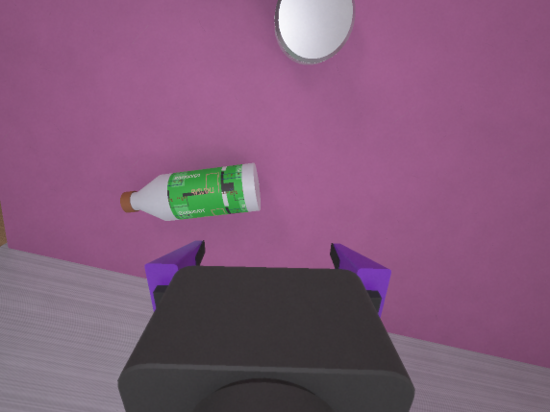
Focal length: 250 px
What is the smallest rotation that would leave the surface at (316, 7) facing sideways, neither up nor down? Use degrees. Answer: 90
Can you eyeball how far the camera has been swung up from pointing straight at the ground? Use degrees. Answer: 26
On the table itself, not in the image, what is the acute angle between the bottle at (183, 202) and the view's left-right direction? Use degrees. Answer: 7
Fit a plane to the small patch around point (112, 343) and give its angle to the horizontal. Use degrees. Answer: 90
